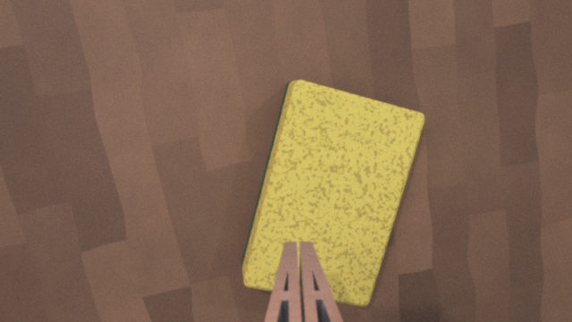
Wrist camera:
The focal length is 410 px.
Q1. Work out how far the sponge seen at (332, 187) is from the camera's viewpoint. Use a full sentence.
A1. From where the picture was taken, the sponge seen at (332, 187) is about 0.181 metres away.

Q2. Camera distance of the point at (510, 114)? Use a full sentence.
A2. The estimated depth of the point at (510, 114) from the camera is 0.215 metres.

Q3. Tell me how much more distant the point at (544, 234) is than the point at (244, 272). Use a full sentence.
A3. Along the optical axis, the point at (544, 234) is offset behind the point at (244, 272) by 0.044 metres.

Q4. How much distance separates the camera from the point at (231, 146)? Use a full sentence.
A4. The z-distance from the camera to the point at (231, 146) is 0.195 metres.

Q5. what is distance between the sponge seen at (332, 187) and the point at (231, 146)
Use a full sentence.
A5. The segment joining the sponge seen at (332, 187) and the point at (231, 146) has a length of 0.052 metres.

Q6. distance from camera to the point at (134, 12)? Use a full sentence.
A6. The camera is separated from the point at (134, 12) by 0.178 metres.

